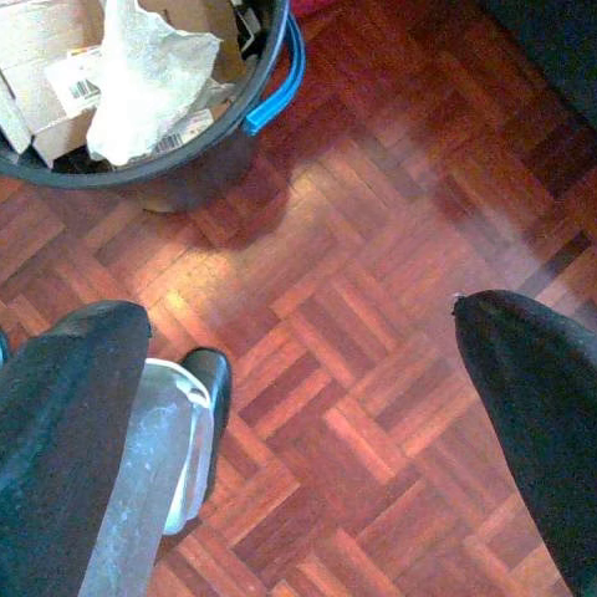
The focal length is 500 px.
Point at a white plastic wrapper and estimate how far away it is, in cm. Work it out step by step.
Position in the image: (154, 69)
Endpoints: (93, 77), (197, 94)
Size in pixels = √((197 − 93)² + (94 − 77)²) = 105 px
True size ≈ 9.6 cm
Depth = focal length × true size ÷ size in pixels = 500 × 9.6 ÷ 105 = 45.7 cm
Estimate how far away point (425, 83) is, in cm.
65.3
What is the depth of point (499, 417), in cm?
8.9
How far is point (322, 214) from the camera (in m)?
0.66
